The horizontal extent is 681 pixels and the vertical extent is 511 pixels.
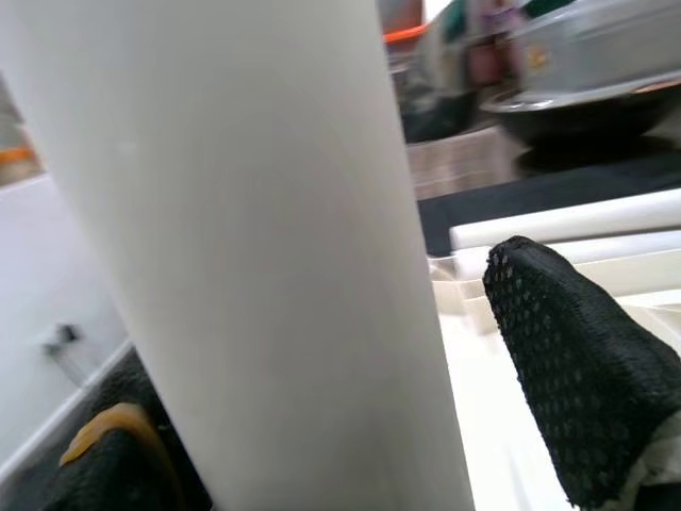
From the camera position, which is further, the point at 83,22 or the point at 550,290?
the point at 550,290

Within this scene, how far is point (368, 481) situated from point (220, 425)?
2.2 cm

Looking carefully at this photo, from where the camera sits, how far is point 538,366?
2.90 inches

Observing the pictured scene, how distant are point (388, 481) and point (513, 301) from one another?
0.042 m

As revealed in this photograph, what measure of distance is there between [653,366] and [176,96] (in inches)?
2.60

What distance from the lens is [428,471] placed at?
6.5 centimetres

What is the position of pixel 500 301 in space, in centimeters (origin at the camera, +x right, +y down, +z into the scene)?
(3.3, 1.1, 9.1)

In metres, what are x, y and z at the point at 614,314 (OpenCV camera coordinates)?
(0.040, 0.010, 0.064)

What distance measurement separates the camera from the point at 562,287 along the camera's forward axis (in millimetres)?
71

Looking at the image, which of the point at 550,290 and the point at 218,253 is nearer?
the point at 218,253

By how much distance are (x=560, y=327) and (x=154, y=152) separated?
62 millimetres

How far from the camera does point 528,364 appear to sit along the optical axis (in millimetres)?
78

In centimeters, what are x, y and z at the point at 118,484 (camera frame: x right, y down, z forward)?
(-2.9, 3.0, 5.5)

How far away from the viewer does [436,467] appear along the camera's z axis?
0.215 ft

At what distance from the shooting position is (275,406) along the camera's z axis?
54mm

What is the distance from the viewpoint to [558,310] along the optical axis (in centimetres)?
6.8

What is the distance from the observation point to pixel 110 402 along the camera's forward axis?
6.0 centimetres

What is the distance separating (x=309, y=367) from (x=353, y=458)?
0.62 inches

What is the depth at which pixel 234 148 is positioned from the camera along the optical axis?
4.8cm
